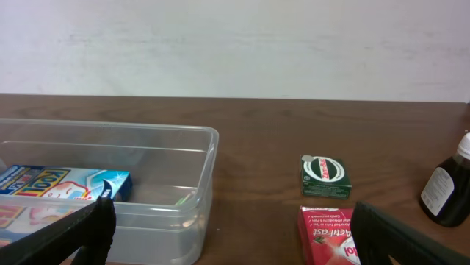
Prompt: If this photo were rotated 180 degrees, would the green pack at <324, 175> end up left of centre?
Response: Yes

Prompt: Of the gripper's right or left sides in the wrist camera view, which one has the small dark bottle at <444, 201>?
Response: Right

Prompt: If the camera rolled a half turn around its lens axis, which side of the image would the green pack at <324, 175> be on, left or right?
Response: Left

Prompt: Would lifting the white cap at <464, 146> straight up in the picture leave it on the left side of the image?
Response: No

